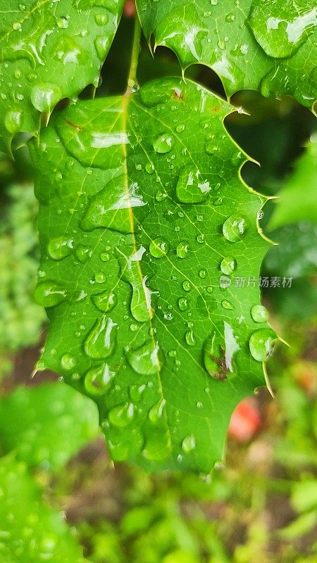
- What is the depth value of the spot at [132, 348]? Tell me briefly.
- Looks like 10.9 cm.
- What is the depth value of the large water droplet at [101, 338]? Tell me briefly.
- Looks like 10.9 cm.
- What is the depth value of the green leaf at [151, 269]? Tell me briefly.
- Looks like 10.9 cm.
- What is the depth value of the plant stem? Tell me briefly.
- Looks like 12.0 cm.
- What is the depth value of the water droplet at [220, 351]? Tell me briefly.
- Looks like 10.6 cm.
